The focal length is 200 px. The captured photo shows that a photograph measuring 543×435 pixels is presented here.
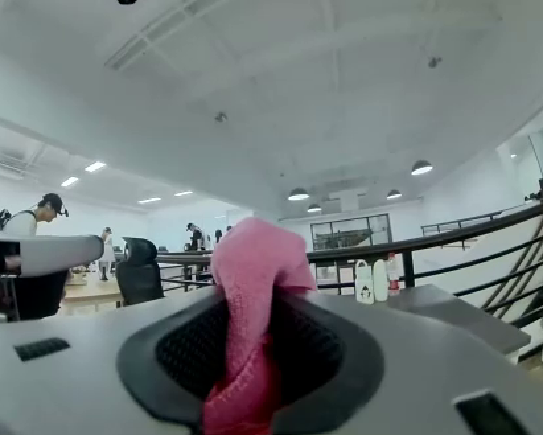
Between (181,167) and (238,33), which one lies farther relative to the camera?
(181,167)

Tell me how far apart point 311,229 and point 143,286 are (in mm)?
6331

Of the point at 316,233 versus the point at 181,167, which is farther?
the point at 316,233

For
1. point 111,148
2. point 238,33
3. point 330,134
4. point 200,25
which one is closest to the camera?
point 200,25

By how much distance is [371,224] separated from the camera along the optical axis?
650.4 centimetres

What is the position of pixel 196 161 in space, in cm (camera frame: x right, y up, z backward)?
(-139.4, 100.9, -343.0)

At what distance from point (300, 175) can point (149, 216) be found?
5.599m

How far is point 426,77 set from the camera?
2484 mm

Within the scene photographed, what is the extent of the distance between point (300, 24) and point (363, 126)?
2779 millimetres

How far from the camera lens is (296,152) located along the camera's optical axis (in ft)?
16.182

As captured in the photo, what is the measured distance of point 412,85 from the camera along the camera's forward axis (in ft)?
8.890

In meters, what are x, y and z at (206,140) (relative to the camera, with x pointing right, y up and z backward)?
(-1.255, 1.474, -3.552)

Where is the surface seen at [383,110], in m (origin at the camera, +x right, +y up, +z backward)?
(2.324, 2.082, -3.424)

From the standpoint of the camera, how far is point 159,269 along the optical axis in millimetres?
1298

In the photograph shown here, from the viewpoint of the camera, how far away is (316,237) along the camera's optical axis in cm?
694.5

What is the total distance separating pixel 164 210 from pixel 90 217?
2.531 m

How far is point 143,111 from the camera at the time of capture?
90.76 inches

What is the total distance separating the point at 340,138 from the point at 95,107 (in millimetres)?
4709

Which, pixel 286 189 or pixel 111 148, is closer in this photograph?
pixel 111 148

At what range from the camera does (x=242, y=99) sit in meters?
3.009

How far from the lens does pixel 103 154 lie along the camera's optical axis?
198.6cm

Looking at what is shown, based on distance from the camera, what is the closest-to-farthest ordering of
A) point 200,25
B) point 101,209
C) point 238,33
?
point 200,25 < point 238,33 < point 101,209

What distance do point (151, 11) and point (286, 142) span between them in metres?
3.654
